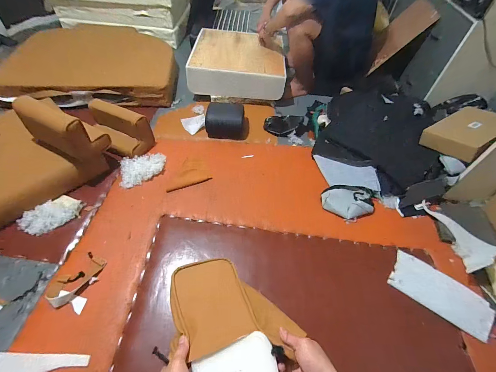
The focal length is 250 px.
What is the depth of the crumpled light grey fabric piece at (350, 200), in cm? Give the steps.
Opposite edges: (321, 202), (373, 203)
True span ≈ 21.3 cm
Apparent span = √((373 − 321)² + (203 − 202)²) = 52 px
Depth = focal length × true span ÷ apparent span = 250 × 21.3 ÷ 52 = 102.4 cm
